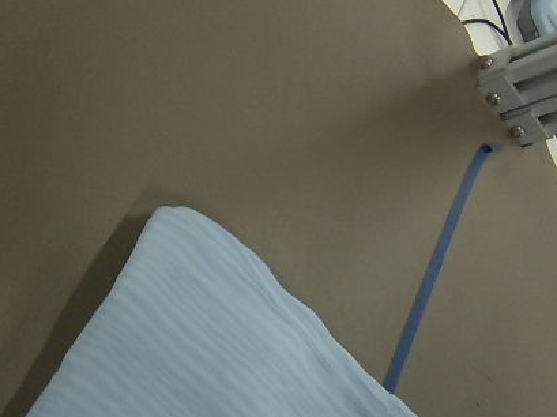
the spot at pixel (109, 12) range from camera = 288 mm.
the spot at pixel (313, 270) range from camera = 335 mm.
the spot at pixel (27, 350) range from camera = 233 mm.
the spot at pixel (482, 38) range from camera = 701 mm.
